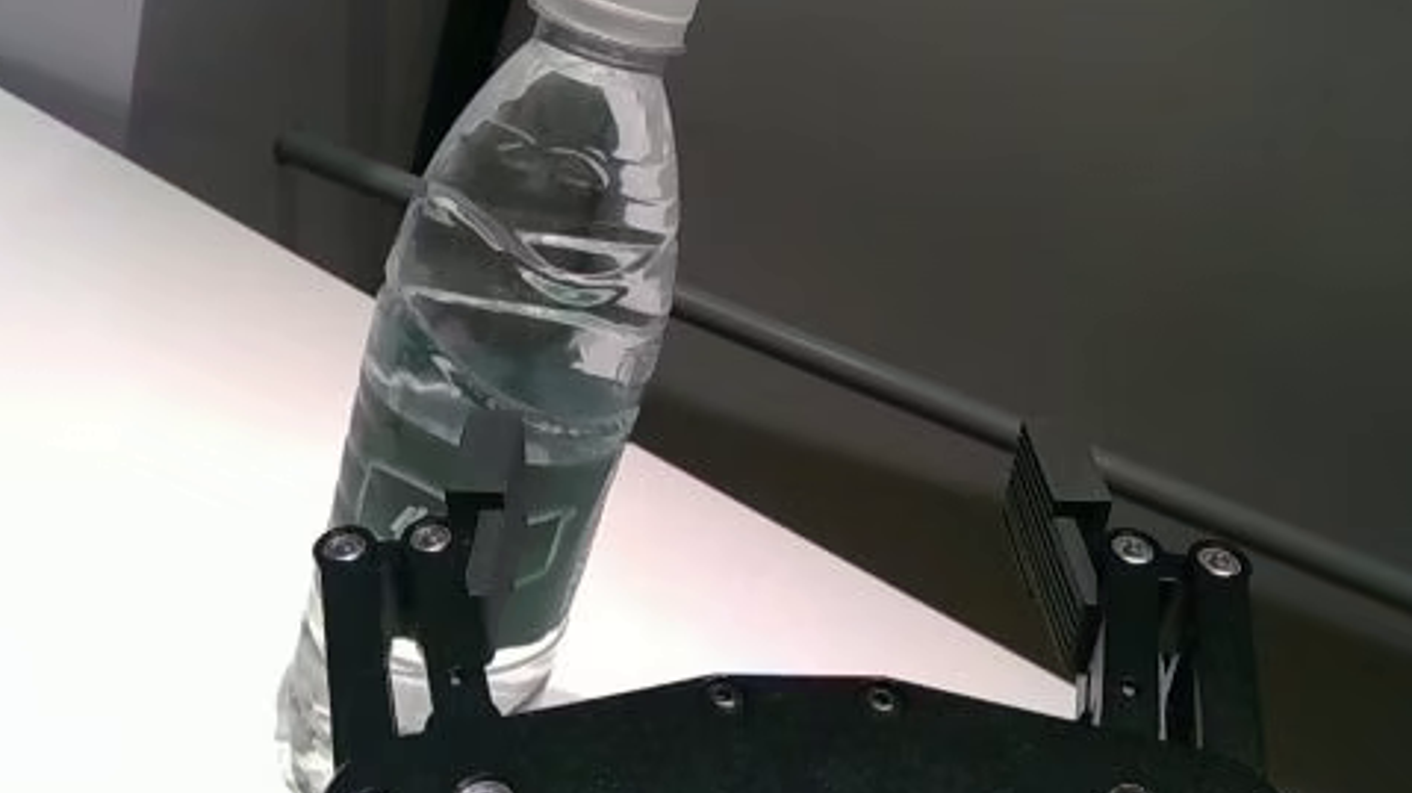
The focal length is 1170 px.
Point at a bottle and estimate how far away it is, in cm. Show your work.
Location: (517, 384)
Edge pixels: (389, 256), (657, 347)
Size in pixels = √((657 - 389)² + (347 - 256)²) = 283 px
True size ≈ 5.6 cm
Distance from the camera = focal length · true size / size in pixels = 1170 · 5.6 / 283 = 23.2 cm
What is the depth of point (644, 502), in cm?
45.6
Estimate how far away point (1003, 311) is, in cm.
86.0
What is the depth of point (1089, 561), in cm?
15.1
